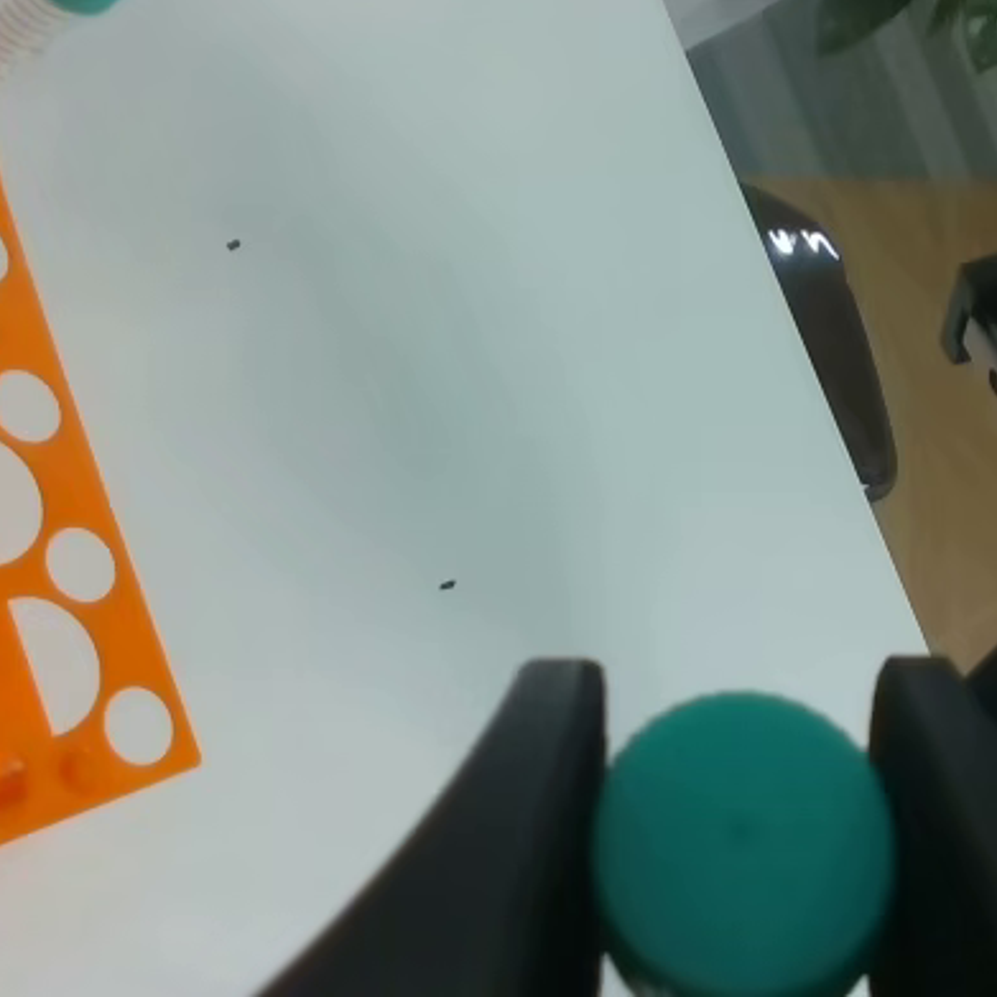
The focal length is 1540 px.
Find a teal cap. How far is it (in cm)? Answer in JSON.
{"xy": [745, 842], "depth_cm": 10.2}
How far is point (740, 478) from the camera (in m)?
0.674
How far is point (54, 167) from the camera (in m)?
0.443
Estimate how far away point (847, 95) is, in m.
3.057
